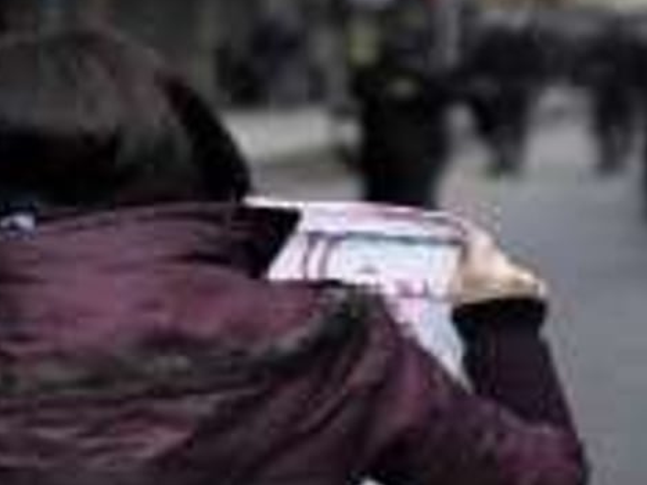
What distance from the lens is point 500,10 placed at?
76660 mm

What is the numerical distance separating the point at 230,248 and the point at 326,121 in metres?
46.9

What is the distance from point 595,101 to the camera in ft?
127

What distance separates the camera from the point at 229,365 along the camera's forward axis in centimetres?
292

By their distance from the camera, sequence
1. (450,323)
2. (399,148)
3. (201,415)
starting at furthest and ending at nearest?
1. (399,148)
2. (450,323)
3. (201,415)

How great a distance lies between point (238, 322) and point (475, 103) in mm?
30330

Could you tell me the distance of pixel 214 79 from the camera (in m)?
54.9

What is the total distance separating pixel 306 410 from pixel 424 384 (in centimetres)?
13

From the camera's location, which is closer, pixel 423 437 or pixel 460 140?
pixel 423 437

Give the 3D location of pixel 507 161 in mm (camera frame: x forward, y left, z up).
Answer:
(36201, -1863, 820)

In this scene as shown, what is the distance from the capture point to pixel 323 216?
374cm

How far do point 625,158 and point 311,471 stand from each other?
1421 inches

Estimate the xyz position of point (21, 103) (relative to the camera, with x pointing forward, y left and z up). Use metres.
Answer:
(3.04, 0.26, 0.12)

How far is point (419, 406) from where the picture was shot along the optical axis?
9.93ft

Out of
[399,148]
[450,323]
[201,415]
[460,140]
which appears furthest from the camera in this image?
[460,140]

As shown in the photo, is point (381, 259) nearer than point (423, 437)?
No

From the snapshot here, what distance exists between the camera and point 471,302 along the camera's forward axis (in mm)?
3333

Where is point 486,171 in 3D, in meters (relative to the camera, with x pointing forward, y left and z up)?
(36.30, -1.66, 0.72)

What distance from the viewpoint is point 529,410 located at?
10.5 ft

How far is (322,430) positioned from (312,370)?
0.05 meters

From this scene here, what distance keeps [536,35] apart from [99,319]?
41.6 m

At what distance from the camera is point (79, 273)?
9.71ft

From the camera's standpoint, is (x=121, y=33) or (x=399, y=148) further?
(x=399, y=148)
